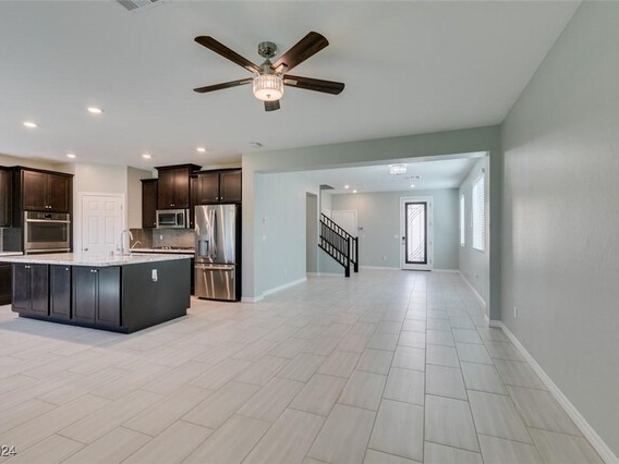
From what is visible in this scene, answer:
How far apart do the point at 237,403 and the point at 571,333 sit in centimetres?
243

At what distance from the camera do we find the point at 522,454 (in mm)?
1827

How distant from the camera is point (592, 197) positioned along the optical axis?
1976 mm

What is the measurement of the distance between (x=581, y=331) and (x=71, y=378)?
13.0 feet

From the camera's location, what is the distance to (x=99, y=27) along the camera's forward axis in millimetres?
2222

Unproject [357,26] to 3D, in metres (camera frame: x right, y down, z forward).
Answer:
(0.34, -1.46, 2.24)

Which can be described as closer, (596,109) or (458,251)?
(596,109)

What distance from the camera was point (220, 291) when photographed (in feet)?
19.5

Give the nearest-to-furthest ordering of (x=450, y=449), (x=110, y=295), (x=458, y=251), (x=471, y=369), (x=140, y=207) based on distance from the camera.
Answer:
(x=450, y=449)
(x=471, y=369)
(x=110, y=295)
(x=140, y=207)
(x=458, y=251)

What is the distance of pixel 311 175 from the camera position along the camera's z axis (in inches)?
322

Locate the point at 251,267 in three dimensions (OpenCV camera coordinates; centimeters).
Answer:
(-109, 66, 582)

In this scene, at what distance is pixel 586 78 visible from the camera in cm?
202

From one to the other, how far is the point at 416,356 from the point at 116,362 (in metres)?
3.02

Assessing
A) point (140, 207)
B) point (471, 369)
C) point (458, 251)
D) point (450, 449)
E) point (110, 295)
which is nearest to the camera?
point (450, 449)

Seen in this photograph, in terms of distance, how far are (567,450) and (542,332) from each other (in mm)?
1123

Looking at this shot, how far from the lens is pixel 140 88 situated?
3.16m

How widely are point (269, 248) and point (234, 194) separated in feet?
4.42

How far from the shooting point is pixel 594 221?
195 cm

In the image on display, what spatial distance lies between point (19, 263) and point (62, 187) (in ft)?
8.24

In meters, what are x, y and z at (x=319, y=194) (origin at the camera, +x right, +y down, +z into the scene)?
(0.32, -1.19, 9.95)

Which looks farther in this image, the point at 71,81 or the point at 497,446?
the point at 71,81

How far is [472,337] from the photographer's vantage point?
12.8 feet

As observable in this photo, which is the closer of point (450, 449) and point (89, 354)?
point (450, 449)
